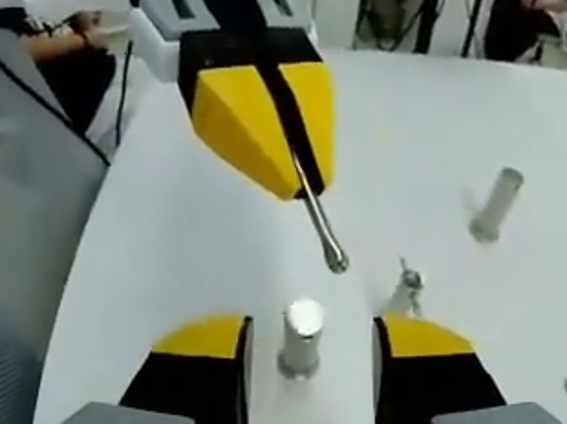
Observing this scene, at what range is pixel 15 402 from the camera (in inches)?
8.23

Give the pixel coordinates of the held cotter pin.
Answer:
[322, 222]

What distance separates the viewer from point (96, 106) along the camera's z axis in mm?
814

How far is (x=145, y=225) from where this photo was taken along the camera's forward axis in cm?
30.0

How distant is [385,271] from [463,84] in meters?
0.356

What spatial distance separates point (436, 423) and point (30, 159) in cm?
32.4

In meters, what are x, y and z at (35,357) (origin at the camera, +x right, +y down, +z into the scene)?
(-0.188, 0.120, 0.241)

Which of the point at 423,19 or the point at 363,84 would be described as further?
the point at 423,19

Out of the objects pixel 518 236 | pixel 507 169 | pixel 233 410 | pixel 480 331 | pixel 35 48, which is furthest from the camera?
pixel 35 48

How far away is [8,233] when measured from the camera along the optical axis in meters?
0.243

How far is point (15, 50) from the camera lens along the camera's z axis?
252 millimetres

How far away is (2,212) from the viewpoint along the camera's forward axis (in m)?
0.241

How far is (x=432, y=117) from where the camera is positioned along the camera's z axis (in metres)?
0.424

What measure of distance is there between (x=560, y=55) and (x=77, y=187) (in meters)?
2.696

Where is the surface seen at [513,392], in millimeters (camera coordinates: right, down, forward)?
(147, 126, 205)

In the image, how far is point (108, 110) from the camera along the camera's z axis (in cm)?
87.5

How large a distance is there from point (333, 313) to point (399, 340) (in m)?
0.159

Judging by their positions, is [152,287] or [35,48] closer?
[152,287]
